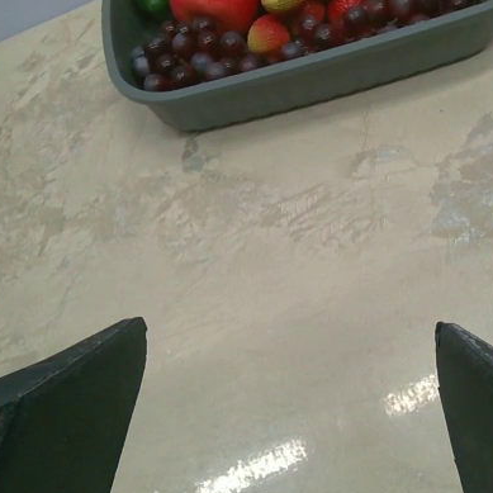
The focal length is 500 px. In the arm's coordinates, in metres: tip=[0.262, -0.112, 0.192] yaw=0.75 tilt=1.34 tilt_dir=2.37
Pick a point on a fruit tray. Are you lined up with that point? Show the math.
Fruit tray: pixel (404, 52)
Where the gripper would land if lowered straight down: (357, 423)
Offset right in the image ~ 0.056 m
Offset up in the image ~ 0.265 m
Image right, in the arm's axes = (cos(yaw), sin(yaw)) = (cos(0.75), sin(0.75)) = (0.732, 0.682)
Image up, in the arm's axes = (-sin(yaw), cos(yaw)) = (-0.682, 0.732)
Move = offset right * image right + offset up * image up = 0.056 * (0.732, 0.682) + 0.265 * (-0.682, 0.732) = (-0.140, 0.232) m
Goal = tip + move = (0.262, -0.112) + (-0.140, 0.232) = (0.122, 0.120) m
Distance to move = sqrt((-0.140)**2 + 0.232**2) = 0.271 m
Lined up (within 0.02 m)? 0.271 >= 0.02, so no
